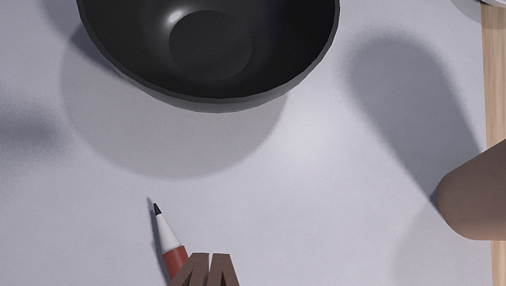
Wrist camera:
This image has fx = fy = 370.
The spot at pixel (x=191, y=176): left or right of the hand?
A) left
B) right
A
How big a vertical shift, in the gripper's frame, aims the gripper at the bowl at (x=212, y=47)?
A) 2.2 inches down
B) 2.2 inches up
B
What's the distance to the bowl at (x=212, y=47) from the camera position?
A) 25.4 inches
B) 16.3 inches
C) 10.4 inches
C
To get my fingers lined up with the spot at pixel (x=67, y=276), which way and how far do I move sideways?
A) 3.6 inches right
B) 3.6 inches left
B
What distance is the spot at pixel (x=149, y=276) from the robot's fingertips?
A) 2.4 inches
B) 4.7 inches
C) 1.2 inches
B
